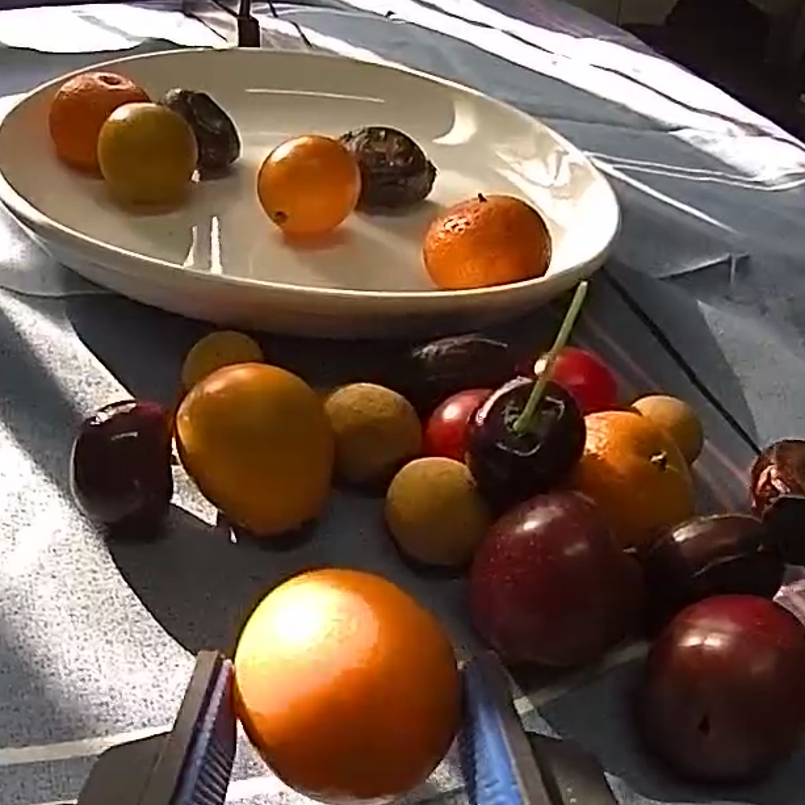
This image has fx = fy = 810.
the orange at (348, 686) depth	109 millimetres
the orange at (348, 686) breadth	33 millimetres
